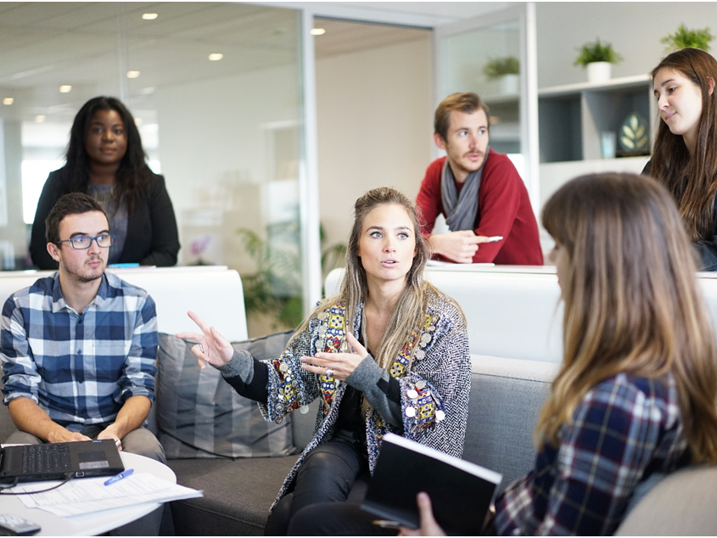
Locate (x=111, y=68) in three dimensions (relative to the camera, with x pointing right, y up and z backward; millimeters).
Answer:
(-1365, 1109, -4666)

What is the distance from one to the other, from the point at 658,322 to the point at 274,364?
116 centimetres

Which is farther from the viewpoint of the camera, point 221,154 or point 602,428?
point 221,154

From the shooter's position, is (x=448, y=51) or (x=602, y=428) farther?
(x=448, y=51)

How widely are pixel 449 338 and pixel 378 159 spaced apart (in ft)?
17.2

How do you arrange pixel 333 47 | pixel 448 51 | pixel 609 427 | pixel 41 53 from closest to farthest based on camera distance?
pixel 609 427 < pixel 41 53 < pixel 448 51 < pixel 333 47

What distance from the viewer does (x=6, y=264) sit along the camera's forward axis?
4.44 meters

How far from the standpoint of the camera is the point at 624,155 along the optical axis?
199 inches

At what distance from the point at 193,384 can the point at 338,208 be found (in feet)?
15.9

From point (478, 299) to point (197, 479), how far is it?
1006 mm

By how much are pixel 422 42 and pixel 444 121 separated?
3816mm

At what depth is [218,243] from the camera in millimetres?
5016

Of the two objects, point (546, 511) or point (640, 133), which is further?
point (640, 133)

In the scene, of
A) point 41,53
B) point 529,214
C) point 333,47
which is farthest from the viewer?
point 333,47

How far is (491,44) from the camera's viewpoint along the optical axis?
17.4 feet

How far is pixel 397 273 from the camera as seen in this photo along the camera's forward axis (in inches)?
85.4

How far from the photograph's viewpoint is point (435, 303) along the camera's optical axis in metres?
2.18

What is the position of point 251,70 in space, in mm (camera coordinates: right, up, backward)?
(-643, 1197, -5069)

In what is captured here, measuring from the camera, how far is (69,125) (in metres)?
4.53

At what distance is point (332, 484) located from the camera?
1958mm

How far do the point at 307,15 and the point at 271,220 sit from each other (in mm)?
1279

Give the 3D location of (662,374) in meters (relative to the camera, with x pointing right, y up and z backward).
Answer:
(0.45, -0.16, -1.24)

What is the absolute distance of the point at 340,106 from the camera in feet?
24.7
